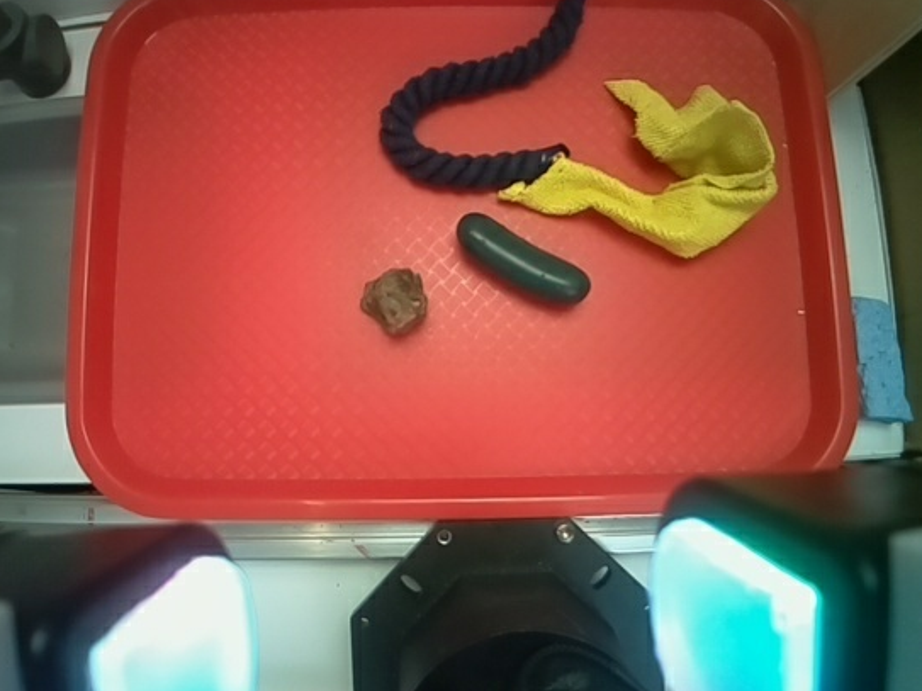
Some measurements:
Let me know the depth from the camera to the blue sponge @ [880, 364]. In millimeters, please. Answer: 294mm from the camera.
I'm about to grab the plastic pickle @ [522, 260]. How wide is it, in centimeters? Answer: I'd say 2.2cm.
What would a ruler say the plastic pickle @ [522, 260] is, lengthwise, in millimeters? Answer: That's around 71mm.
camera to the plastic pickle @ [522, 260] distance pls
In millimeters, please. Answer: Maybe 274mm.
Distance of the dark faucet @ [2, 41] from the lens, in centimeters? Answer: Looks like 27.5cm.
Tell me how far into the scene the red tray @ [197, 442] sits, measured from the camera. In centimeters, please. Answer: About 28.7cm.
